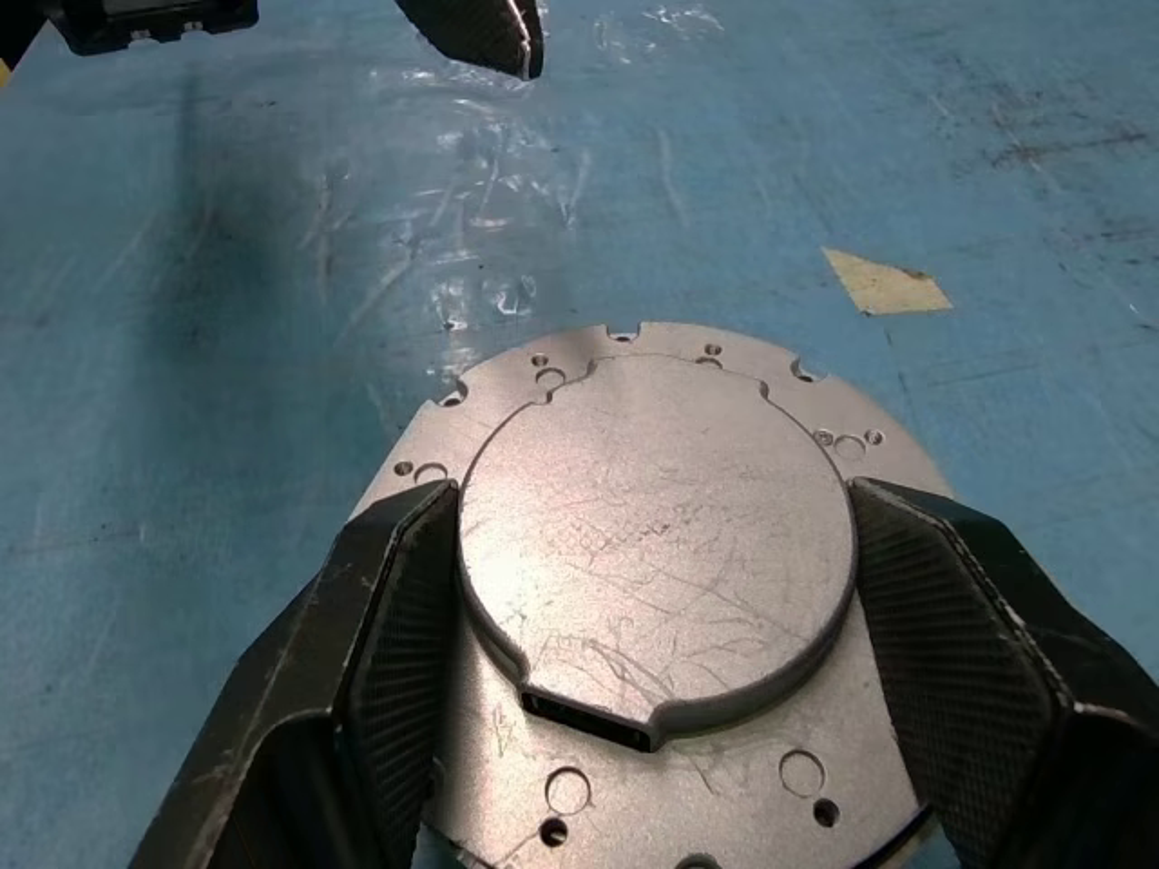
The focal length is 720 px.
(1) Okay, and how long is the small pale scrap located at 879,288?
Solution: 2.9 centimetres.
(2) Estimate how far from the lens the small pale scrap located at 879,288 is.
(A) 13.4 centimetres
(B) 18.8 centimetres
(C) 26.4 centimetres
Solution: (B)
